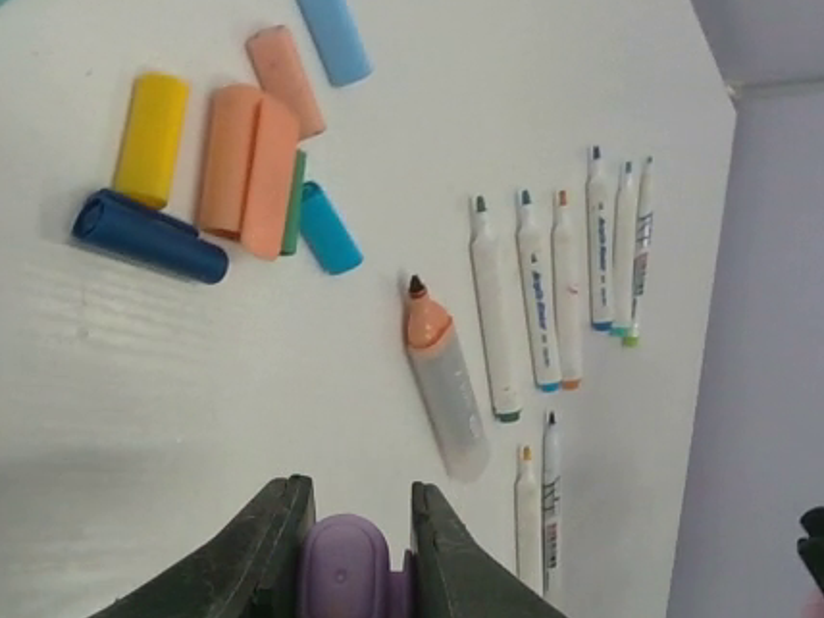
Which one is closer to the lens, the orange cap located at [247, 166] or the light blue cap located at [334, 29], in this image? orange cap
Guess the length of the yellow cap located at [153, 137]. I need it in inches. Number only. 1.2
What depth does the camera see the dark blue cap located at [147, 237] at? I need it in inches. Number only. 7.0
Work out how far the purple pen cap located at [349, 590] is from the camera's viewpoint. I need it in inches. Number only. 4.5
